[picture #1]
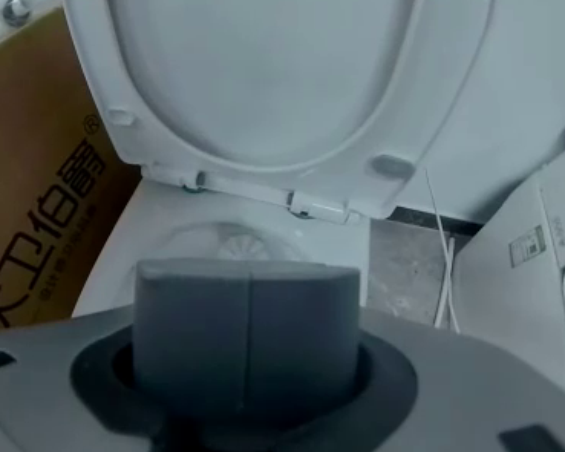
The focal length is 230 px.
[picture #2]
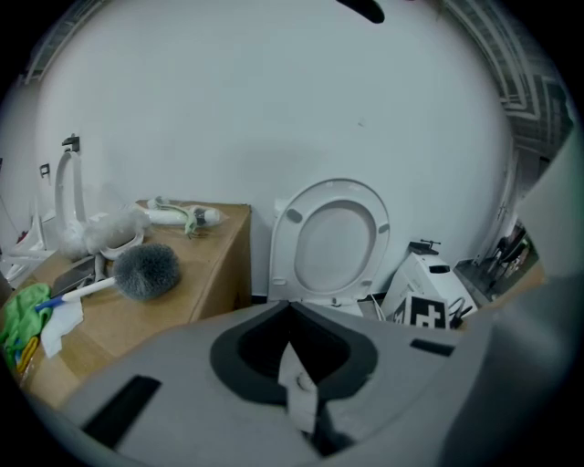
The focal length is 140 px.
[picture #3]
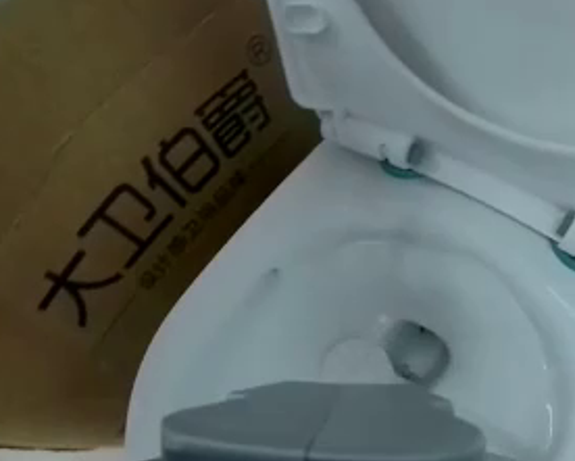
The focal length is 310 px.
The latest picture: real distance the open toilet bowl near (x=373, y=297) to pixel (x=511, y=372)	17.3 cm
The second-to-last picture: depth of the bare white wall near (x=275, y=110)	37.9 cm
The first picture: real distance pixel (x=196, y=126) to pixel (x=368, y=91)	17.3 cm
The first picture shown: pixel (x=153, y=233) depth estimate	30.5 cm
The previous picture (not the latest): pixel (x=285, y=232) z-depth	33.1 cm
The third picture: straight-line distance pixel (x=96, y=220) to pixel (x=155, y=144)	9.3 cm
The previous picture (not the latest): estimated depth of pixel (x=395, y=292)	74.1 cm
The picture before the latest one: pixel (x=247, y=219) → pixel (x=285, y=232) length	19.8 cm
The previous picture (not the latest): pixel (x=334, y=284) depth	42.8 cm
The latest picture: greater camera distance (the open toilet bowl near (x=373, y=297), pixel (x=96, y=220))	the open toilet bowl near (x=373, y=297)
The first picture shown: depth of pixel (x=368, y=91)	16.0 cm
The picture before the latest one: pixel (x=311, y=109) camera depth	38.5 cm
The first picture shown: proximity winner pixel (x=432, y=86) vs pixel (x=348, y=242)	pixel (x=432, y=86)
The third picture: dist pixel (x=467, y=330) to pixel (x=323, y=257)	17.6 cm
